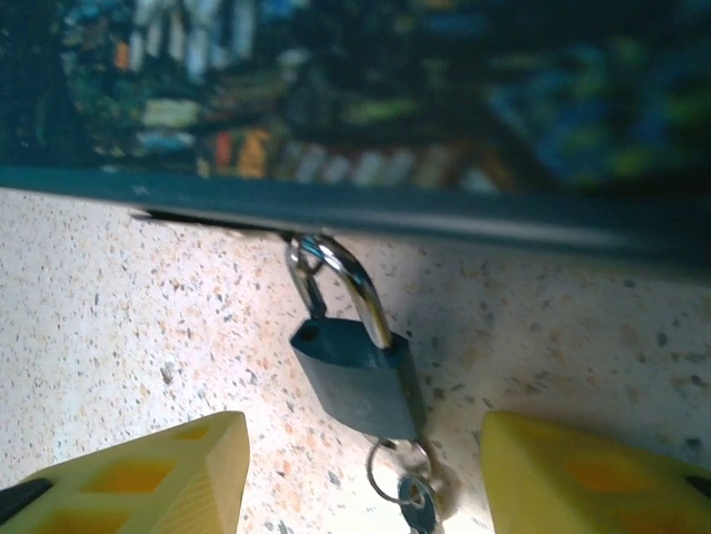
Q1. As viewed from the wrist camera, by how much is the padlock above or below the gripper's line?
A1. 2 centimetres up.

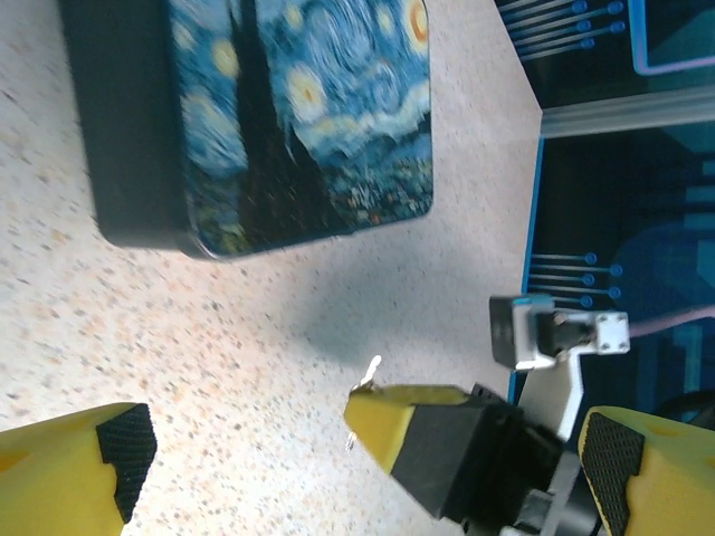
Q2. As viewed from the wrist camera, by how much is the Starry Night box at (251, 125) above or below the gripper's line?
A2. 5 centimetres up.

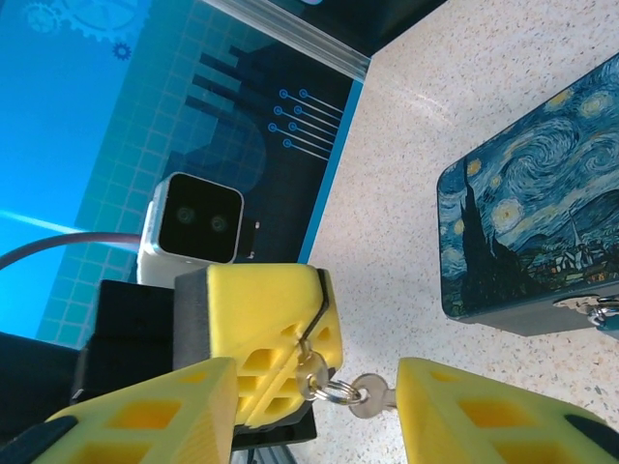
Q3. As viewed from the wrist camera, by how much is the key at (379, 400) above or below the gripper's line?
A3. 2 centimetres down.

